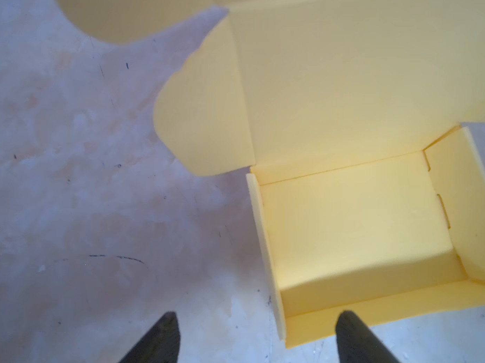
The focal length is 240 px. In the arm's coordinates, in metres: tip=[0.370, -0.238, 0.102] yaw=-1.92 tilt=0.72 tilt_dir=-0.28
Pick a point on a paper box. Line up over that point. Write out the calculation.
Paper box: at (353, 221)
Going straight down, the gripper lands at: (263, 293)
Gap right in the image ≈ 0.074 m
Gap up in the image ≈ 0.051 m
Image right, in the arm's axes = (cos(yaw), sin(yaw)) = (cos(-1.92), sin(-1.92)) = (-0.342, -0.940)
Image up, in the arm's axes = (-sin(yaw), cos(yaw)) = (0.940, -0.342)
Move = gap right × image right + gap up × image up = 0.074 × (-0.342, -0.940) + 0.051 × (0.940, -0.342) = (0.023, -0.087) m
Target = tip + move = (0.370, -0.238) + (0.023, -0.087) = (0.393, -0.325) m
Distance to move = √(0.023² + (-0.087)²) = 0.090 m
Lined up to begin with (within 0.02 m)? 0.090 ≥ 0.02, so no
